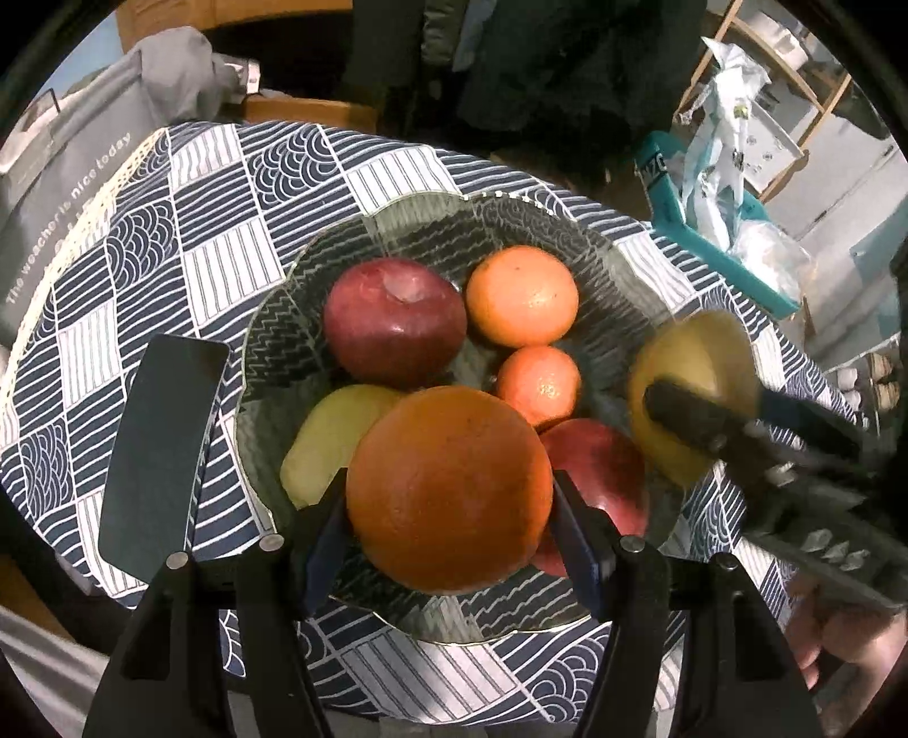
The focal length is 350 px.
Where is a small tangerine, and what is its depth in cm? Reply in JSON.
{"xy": [539, 384], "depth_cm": 17.0}
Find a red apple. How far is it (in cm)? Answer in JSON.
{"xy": [395, 321], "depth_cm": 15.2}
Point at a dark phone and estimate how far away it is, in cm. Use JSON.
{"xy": [162, 455], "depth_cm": 15.0}
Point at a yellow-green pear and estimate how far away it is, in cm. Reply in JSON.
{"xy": [324, 449], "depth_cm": 12.6}
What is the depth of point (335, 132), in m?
0.225
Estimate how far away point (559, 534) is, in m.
0.094
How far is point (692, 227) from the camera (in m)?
0.404
